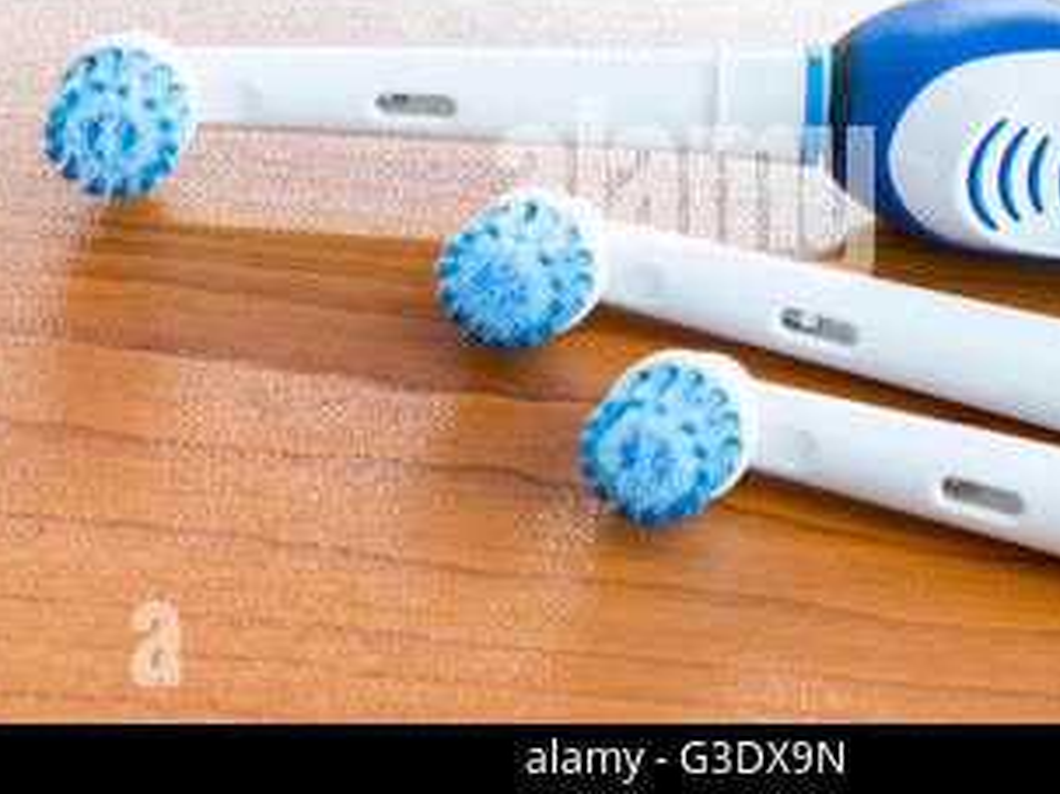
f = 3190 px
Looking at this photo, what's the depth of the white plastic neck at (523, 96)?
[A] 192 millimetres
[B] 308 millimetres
B
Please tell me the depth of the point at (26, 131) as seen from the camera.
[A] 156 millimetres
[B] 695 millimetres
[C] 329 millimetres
C
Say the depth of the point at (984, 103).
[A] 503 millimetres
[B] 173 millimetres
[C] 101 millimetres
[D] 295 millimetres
D
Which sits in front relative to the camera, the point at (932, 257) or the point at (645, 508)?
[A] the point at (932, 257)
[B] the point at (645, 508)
B
